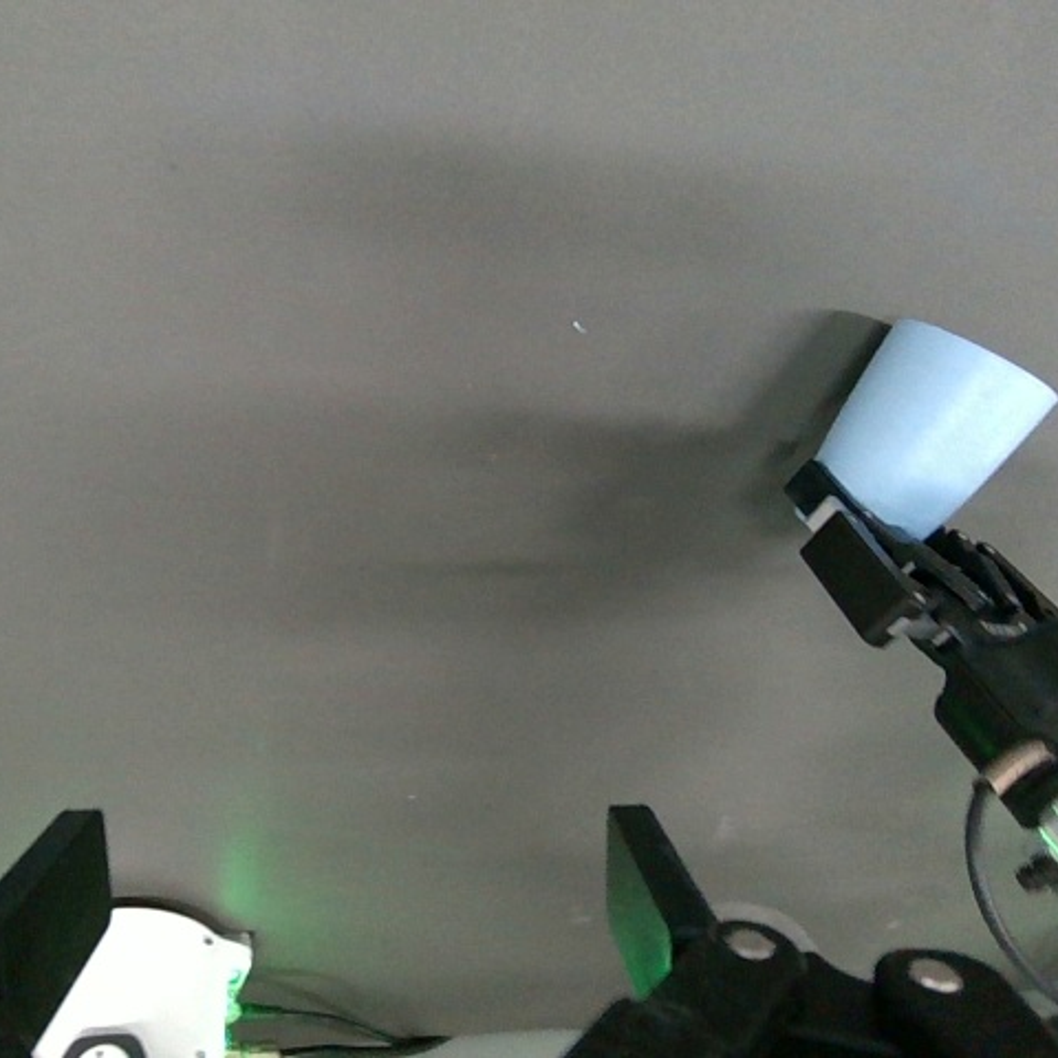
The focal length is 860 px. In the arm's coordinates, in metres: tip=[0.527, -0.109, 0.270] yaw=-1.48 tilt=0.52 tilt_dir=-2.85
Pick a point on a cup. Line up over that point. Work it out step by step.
Cup: pixel (929, 426)
Where the gripper would land: (318, 336)
Offset right in the picture ≈ 0.274 m
Offset up in the picture ≈ -0.036 m
Picture right, in the arm's axes = (cos(yaw), sin(yaw)) = (cos(-1.48), sin(-1.48)) = (0.091, -0.996)
Picture up, in the arm's axes = (-sin(yaw), cos(yaw)) = (0.996, 0.091)
Move = offset right × picture right + offset up × picture up = 0.274 × (0.091, -0.996) + (-0.036) × (0.996, 0.091) = (-0.011, -0.276) m
Goal = tip + move = (0.527, -0.109) + (-0.011, -0.276) = (0.516, -0.385) m
Distance to move = √((-0.011)² + (-0.276)²) = 0.276 m
Already lined up (within 0.02 m)? 0.276 ≥ 0.02, so no
